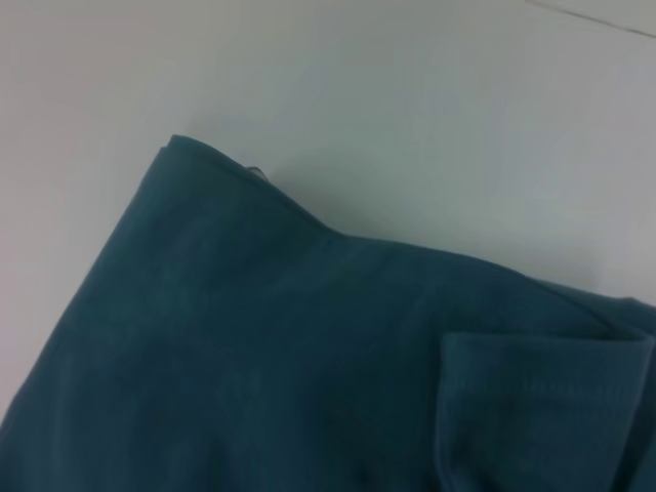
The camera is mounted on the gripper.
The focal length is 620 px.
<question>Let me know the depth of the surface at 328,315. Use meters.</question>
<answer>Maybe 0.203 m.</answer>
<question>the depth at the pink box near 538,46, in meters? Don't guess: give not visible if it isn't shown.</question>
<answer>not visible</answer>
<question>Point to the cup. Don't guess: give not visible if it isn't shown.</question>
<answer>not visible</answer>
